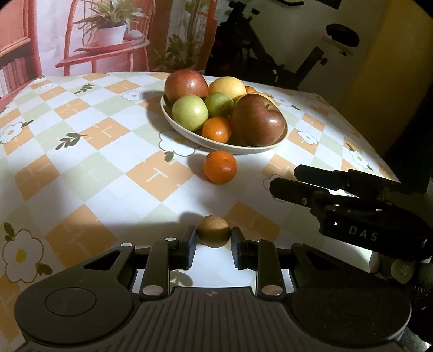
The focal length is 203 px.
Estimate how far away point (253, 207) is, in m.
0.215
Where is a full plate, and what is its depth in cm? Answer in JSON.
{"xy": [189, 135], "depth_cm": 23.4}
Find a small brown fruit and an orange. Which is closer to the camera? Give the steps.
Small brown fruit: pixel (213, 231), depth: about 14.9 cm
Orange: pixel (220, 166), depth: about 20.8 cm
Comparison: 14.9 < 20.8
Answer: small brown fruit
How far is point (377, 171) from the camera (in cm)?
34.0
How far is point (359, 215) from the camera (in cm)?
10.4
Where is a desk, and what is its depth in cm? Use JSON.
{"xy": [81, 176], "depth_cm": 19.1}
